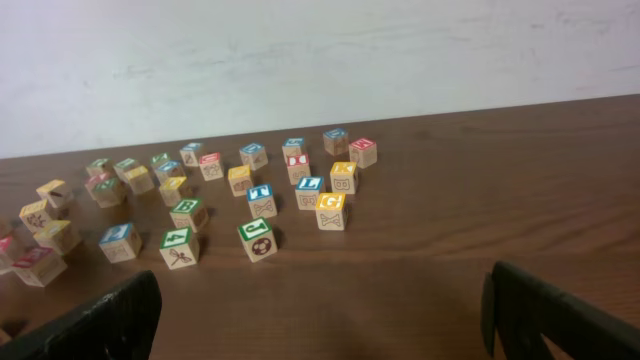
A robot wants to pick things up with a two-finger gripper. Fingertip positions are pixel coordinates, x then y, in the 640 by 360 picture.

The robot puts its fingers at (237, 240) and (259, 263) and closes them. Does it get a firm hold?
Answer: Yes

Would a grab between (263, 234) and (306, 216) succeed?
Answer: No

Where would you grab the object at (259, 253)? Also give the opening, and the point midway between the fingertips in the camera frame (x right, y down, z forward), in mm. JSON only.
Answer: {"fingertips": [[236, 256], [282, 235]], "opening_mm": 52, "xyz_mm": [-61, 71, 345]}

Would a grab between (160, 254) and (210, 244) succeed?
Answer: Yes

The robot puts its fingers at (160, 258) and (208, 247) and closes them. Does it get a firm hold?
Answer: Yes

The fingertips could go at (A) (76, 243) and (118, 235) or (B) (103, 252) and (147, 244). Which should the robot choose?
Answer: B

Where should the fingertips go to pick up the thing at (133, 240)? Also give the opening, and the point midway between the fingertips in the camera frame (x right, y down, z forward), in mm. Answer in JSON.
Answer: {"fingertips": [[97, 262], [151, 236]], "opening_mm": 59, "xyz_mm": [-222, 82, 372]}

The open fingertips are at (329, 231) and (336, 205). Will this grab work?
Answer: Yes

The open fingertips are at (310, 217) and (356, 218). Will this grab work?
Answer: Yes

